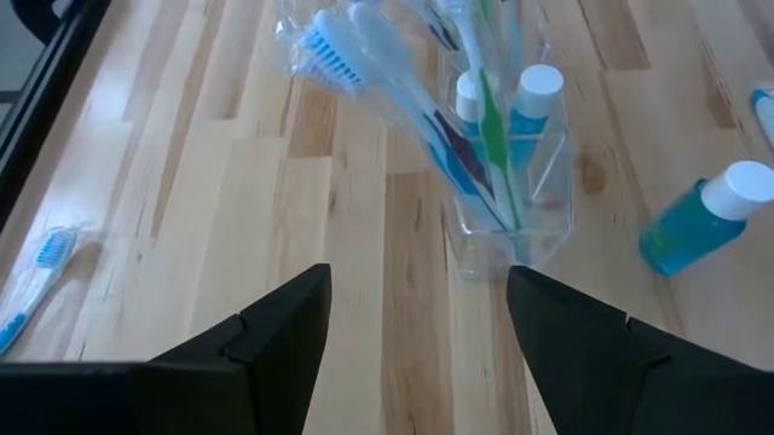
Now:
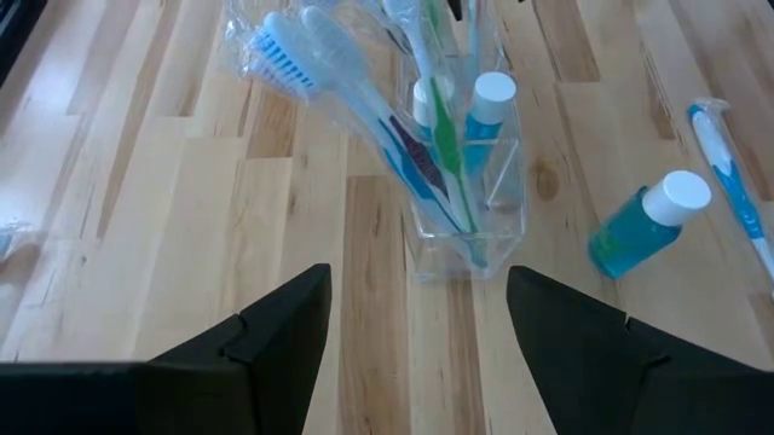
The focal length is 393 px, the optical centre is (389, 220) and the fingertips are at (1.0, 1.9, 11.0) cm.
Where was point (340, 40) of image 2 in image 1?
[386, 36]
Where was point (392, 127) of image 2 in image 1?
[437, 122]
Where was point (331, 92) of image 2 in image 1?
[378, 87]
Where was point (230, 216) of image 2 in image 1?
[273, 215]
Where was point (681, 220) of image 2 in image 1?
[745, 214]
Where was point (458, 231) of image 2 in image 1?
[502, 227]
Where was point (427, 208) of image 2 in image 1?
[471, 204]
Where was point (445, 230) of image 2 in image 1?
[488, 226]
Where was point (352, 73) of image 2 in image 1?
[398, 68]
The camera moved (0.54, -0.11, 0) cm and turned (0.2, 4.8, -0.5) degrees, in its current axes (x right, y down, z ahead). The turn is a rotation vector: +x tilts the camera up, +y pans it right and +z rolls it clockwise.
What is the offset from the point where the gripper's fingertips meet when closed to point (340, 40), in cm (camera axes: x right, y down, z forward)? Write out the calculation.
Same point in image 1: (386, 36)
Lens distortion: small
Corrected for the turn = (386, 36) rotated by (-0.2, -4.8, 0.5) degrees = (355, 37)
Shift in x = 355 - 340 = 15 px
Pixels from centre = 355 - 389 = -34 px
Depth = (focal length · move right - pixels from centre · move ahead) / shift = (393 · 0.54 - (-34) · 0) / 15 = (212.22 - 0) / 15 = 212.22 / 15 = 14.1 cm
Right of the camera = (x - centre x) · depth / focal length = (340 - 389) · 14.1 / 393 = -1.8 cm
Down from the camera = (y - centre y) · depth / focal length = (40 - 220) · 14.1 / 393 = -6.5 cm
Offset = (right, down, depth) - fingertips = (-1.8, -6.5, 14.1) - (1.0, 1.9, 11.0) = (-2.8, -8.4, 3.1) cm
Would closing now pinch that exact spot? no
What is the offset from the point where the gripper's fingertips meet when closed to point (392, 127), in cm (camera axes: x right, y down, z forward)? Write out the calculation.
Same point in image 1: (437, 122)
Lens distortion: small
Corrected for the turn = (437, 122) rotated by (-0.2, -4.8, 0.5) degrees = (405, 124)
Shift in x = 405 - 392 = 13 px
Pixels from centre = 405 - 389 = 16 px
Depth = (focal length · move right - pixels from centre · move ahead) / shift = (393 · 0.54 - 16 · 0) / 13 = (212.22 - 0) / 13 = 212.22 / 13 = 16.3 cm
Right of the camera = (x - centre x) · depth / focal length = (392 - 389) · 16.3 / 393 = 0.1 cm
Down from the camera = (y - centre y) · depth / focal length = (127 - 220) · 16.3 / 393 = -3.9 cm
Offset = (right, down, depth) - fingertips = (0.1, -3.9, 16.3) - (1.0, 1.9, 11.0) = (-0.9, -5.8, 5.3) cm
Would closing now pinch that exact spot? no
